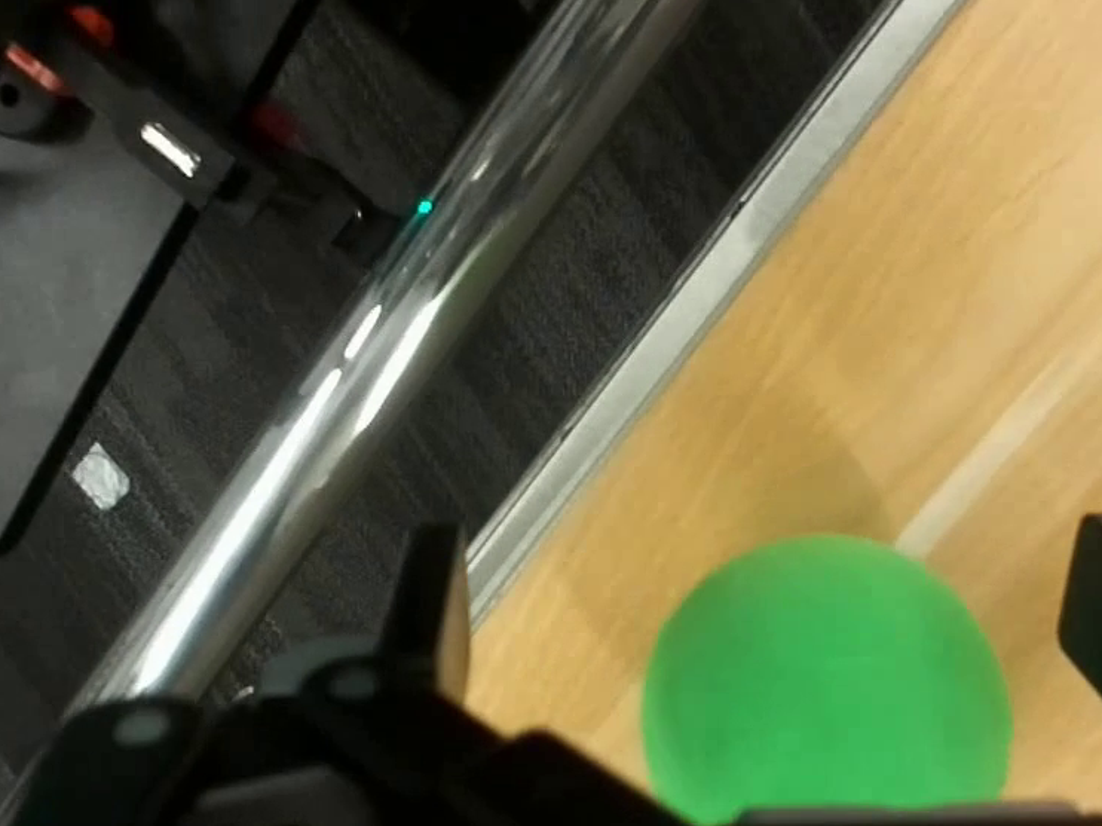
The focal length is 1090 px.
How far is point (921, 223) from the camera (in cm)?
19.5
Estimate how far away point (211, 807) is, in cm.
9.8
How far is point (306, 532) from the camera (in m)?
0.25
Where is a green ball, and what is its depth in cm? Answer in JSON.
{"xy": [825, 687], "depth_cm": 15.7}
